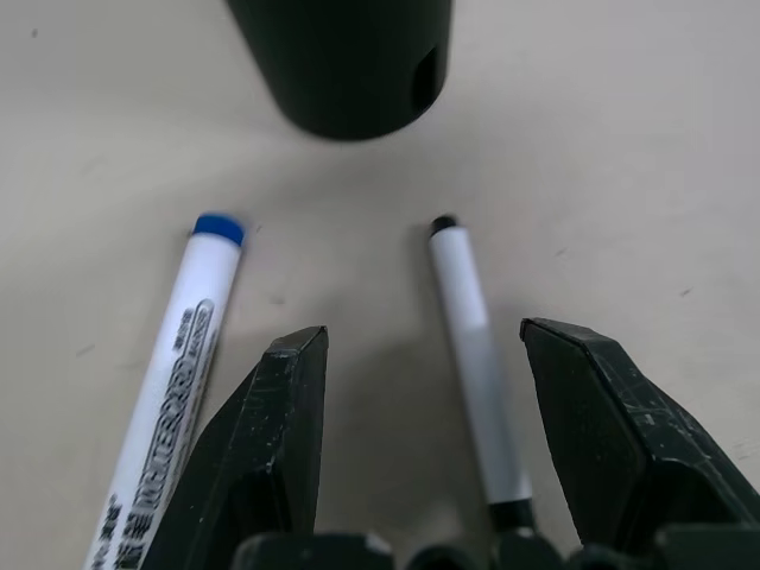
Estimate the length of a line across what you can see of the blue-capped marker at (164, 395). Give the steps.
Real size: about 1.5 cm
Endpoints: (141, 388), (199, 407)
Apparent size = sqrt((199 - 141)^2 + (407 - 388)^2) = 61 px
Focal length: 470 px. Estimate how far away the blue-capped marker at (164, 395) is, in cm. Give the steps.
Distance from the camera = focal length * real size / apparent size = 470 * 1.5 / 61 = 11.6 cm
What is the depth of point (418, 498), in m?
0.11
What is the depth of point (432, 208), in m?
0.14
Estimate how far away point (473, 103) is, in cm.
15.5
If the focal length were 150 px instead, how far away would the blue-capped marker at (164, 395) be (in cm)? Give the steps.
Distance from the camera = focal length * real size / apparent size = 150 * 1.5 / 61 = 3.7 cm
